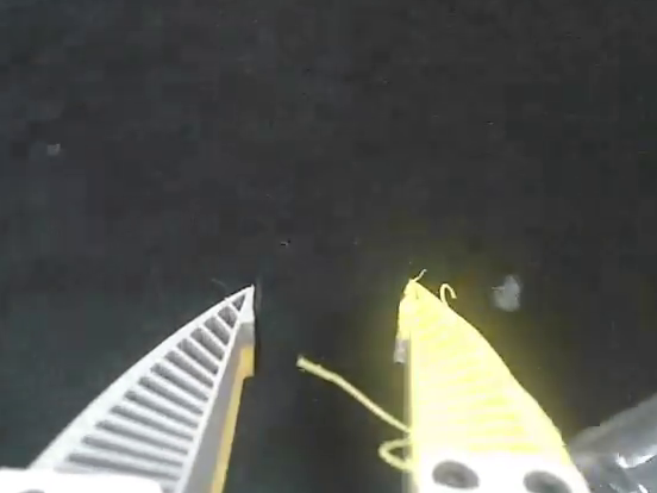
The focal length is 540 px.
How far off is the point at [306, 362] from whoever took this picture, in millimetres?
Roughly 169mm from the viewpoint.
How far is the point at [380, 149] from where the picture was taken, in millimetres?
Estimated at 185mm.
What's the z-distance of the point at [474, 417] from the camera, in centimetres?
The camera is 9.1cm from the point at [474, 417].
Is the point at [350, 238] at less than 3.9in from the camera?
no
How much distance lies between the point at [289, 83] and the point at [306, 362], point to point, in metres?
Approximately 0.093m.
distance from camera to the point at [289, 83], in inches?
I'd estimate 7.2in.
